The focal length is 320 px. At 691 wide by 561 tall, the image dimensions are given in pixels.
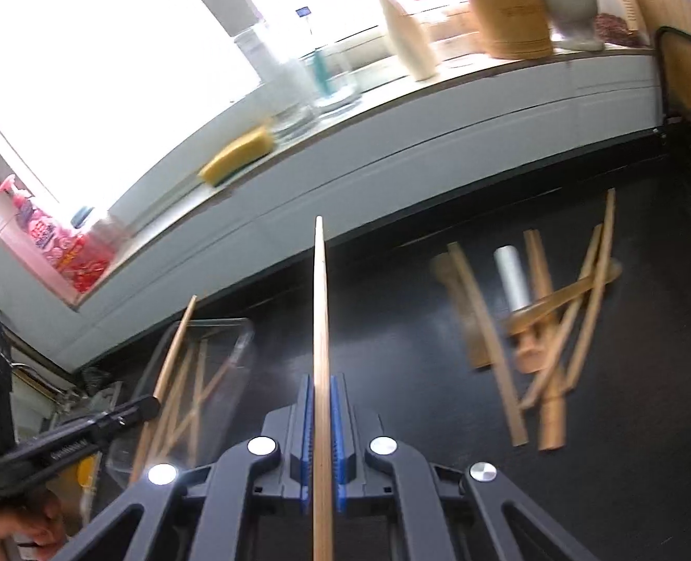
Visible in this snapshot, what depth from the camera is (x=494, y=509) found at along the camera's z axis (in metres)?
0.05

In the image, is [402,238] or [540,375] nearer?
[540,375]

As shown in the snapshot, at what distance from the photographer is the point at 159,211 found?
0.46 m

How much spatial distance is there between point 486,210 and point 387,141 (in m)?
0.16

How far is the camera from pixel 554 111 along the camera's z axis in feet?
1.02

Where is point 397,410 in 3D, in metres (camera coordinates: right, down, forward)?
(0.049, 0.116, 0.270)

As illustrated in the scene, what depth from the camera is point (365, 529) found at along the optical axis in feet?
0.67

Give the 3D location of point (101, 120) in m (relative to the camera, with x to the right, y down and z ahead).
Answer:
(-0.404, -0.287, 0.378)

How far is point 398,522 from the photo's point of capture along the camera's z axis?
0.174 feet

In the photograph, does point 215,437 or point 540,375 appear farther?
point 215,437

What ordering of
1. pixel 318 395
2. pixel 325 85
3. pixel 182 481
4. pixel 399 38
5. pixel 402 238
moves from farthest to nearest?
pixel 402 238 → pixel 325 85 → pixel 399 38 → pixel 318 395 → pixel 182 481

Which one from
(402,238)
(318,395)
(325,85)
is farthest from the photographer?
(402,238)

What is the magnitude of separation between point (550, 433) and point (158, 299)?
567mm

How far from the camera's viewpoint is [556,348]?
0.23 m

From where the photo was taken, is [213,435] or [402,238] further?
[402,238]

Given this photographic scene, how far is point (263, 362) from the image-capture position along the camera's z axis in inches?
15.06

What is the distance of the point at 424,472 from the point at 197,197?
42.7cm

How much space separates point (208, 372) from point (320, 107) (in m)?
0.38

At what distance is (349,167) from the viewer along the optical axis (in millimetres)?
365

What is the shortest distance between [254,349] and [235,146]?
0.26 m

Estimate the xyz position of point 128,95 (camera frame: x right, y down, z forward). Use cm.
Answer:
(-34.0, -31.2, 36.8)

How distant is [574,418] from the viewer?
19.2 cm

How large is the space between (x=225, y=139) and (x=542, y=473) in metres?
0.51
